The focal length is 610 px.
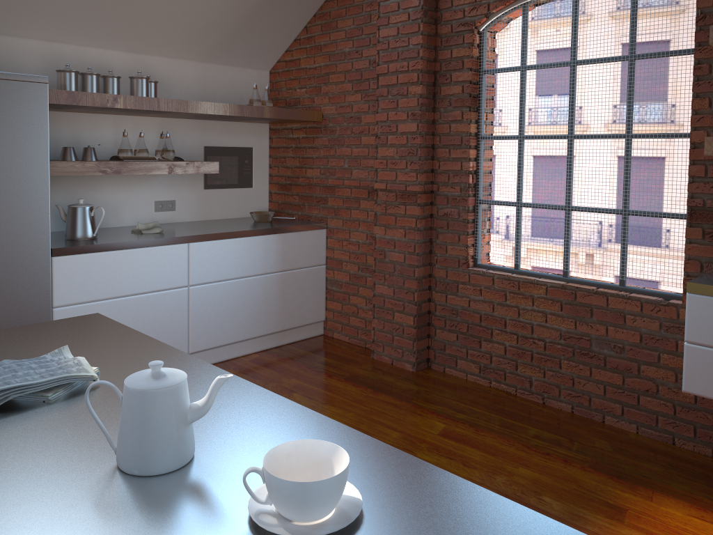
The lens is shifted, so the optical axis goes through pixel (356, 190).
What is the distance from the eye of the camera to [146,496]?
0.86 m

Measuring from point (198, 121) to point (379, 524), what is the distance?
4.15 metres

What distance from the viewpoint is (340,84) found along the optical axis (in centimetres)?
451

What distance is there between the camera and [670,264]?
246 inches

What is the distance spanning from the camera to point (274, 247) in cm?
431

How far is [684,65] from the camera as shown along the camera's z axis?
612cm

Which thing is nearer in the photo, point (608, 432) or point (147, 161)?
point (608, 432)

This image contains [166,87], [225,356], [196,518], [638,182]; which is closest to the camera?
[196,518]

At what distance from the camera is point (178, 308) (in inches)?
150

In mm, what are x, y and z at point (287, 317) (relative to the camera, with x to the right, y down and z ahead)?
(-496, 918, 4434)

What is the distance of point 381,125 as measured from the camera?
13.4 ft

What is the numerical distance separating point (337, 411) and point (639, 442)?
59.9 inches

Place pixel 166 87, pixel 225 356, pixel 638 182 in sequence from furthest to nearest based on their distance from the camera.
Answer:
pixel 638 182 → pixel 166 87 → pixel 225 356

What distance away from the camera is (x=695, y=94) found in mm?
2871

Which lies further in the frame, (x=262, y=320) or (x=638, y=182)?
(x=638, y=182)

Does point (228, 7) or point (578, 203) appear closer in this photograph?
point (228, 7)

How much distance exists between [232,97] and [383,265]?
1859mm

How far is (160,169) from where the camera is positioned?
12.2ft

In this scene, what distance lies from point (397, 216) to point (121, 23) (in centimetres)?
218

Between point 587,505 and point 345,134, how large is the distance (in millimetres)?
2830

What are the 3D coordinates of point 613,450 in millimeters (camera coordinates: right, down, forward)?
(1220, 1235, 2913)

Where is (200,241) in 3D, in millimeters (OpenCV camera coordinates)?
(-987, 323, 3887)

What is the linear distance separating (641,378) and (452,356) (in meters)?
1.17
